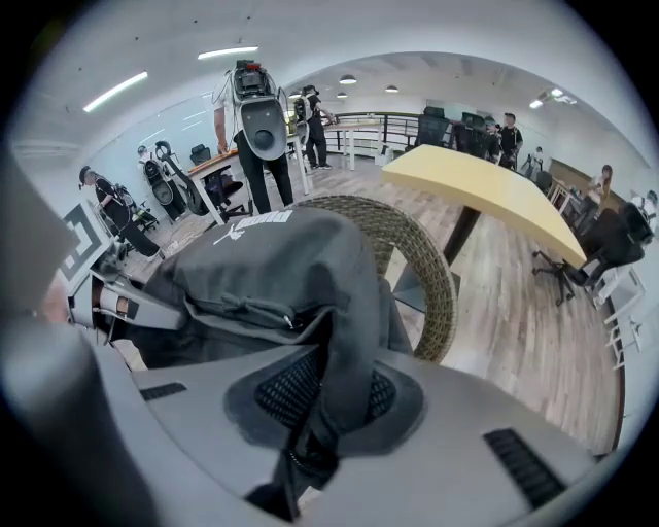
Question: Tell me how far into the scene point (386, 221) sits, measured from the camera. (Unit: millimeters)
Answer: Around 346 mm

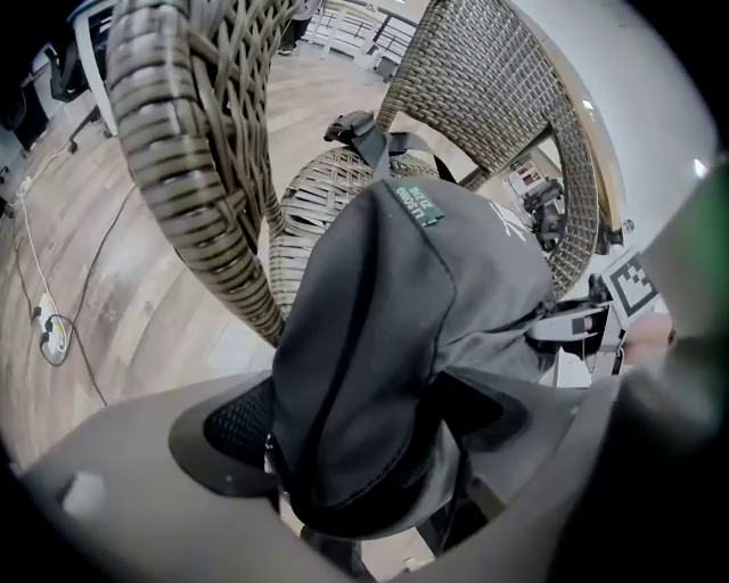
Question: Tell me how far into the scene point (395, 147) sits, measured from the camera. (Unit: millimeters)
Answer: Around 161 mm

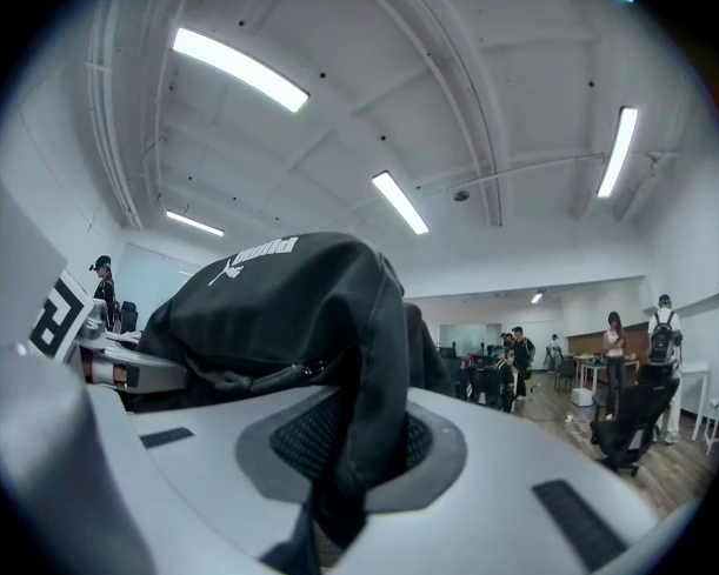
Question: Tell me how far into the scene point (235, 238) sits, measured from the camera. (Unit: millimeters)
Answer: Around 3794 mm

